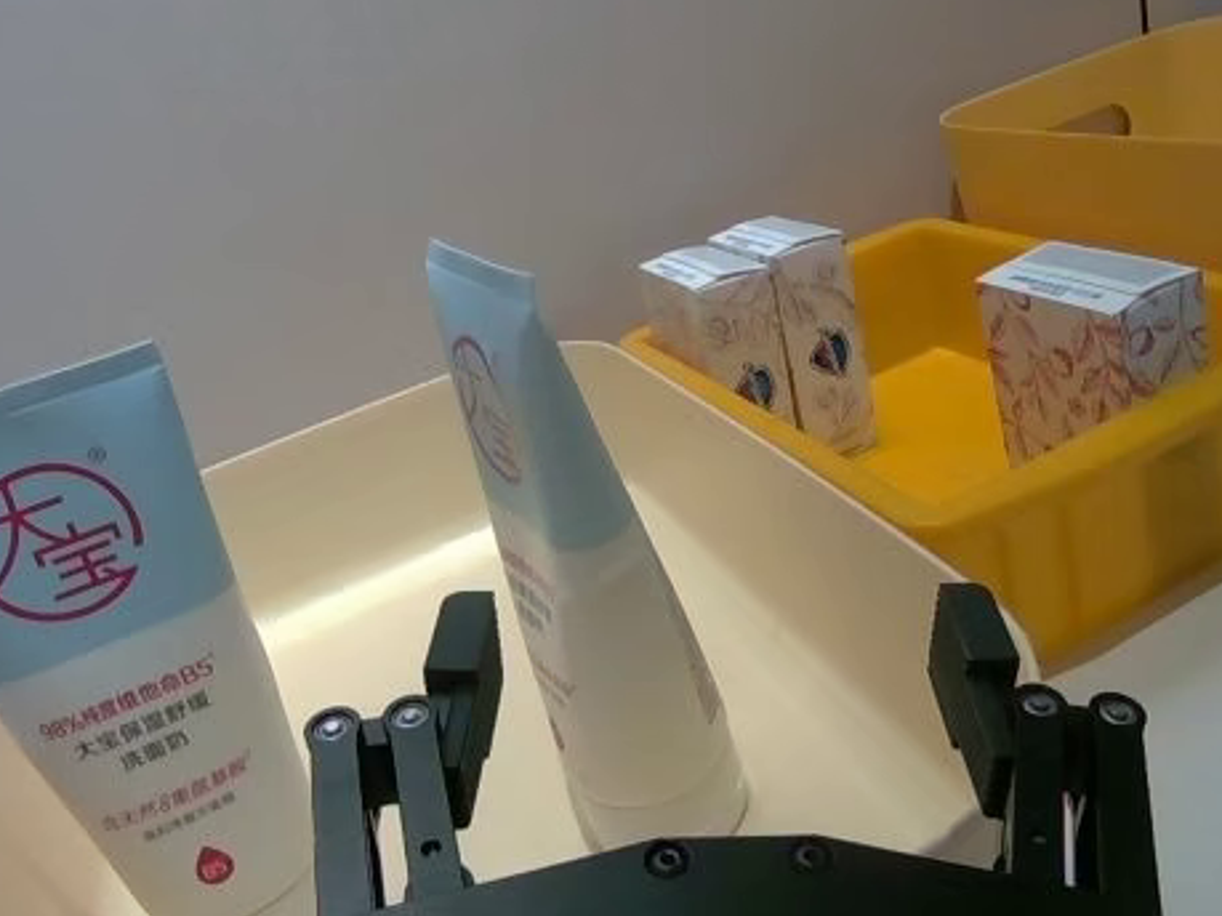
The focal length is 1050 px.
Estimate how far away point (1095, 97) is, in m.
0.568
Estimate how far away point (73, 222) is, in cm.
40.5
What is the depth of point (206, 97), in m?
0.410
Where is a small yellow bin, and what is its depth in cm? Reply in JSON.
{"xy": [1076, 533], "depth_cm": 31.1}
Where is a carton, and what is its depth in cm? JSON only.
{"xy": [1095, 331], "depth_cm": 31.1}
